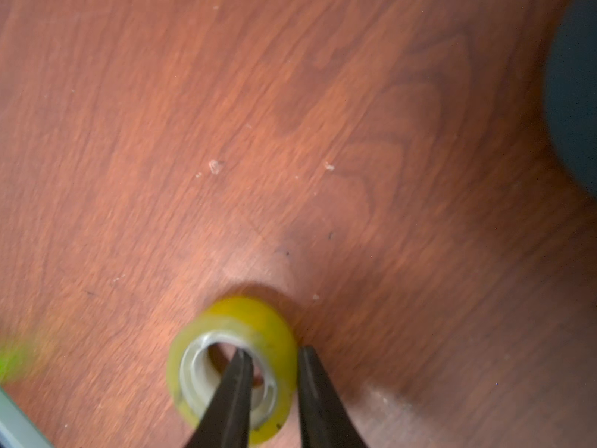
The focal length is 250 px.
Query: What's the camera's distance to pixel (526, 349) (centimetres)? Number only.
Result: 9.0
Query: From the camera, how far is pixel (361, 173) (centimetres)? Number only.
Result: 9.2
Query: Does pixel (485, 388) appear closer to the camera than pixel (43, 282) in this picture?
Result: yes
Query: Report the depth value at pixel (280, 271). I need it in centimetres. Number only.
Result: 9.9
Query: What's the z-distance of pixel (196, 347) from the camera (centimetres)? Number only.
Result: 8.8
